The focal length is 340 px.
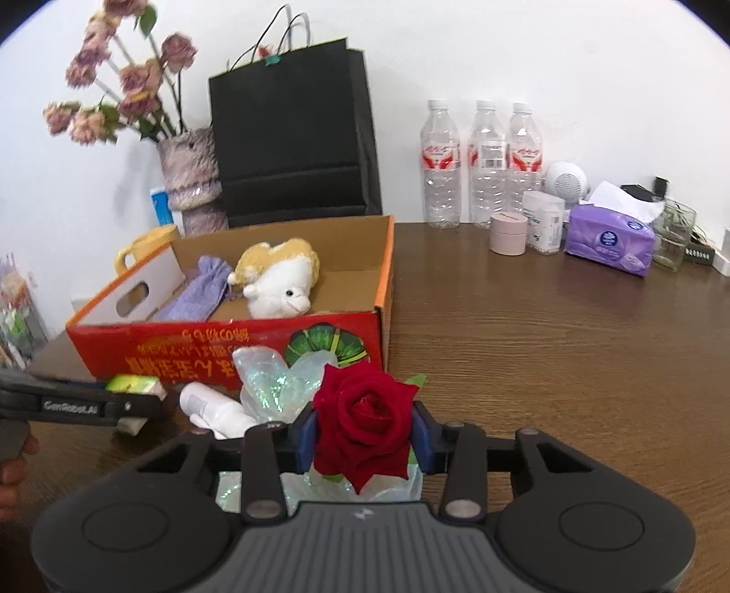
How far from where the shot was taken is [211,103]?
428 millimetres

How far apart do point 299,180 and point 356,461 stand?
463mm

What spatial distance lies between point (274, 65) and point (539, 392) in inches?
21.19

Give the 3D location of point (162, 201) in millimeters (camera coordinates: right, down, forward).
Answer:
(-419, -264, 575)

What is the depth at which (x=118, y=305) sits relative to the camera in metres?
0.33

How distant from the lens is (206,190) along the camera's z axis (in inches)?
21.20

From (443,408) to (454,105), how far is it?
50.8 cm

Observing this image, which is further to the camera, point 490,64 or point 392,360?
point 490,64

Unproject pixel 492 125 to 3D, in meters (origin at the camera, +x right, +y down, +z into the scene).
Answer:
(0.207, -0.330, 0.450)

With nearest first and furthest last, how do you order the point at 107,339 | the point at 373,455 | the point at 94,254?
the point at 373,455
the point at 107,339
the point at 94,254

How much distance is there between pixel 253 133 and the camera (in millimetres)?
447

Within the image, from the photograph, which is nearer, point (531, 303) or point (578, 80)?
point (531, 303)

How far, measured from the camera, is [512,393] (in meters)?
0.23

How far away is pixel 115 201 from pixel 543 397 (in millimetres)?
1033

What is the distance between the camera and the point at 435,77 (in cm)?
44.9

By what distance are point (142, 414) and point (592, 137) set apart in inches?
28.72

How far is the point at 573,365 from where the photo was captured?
0.24 meters

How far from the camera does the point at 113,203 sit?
70.5 centimetres

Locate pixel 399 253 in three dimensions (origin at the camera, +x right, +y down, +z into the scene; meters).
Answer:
(0.048, -0.107, 0.473)

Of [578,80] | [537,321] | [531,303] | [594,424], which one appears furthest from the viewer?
[578,80]

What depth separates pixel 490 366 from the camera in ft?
0.85

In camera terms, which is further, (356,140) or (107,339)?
(356,140)

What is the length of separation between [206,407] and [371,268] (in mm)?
282
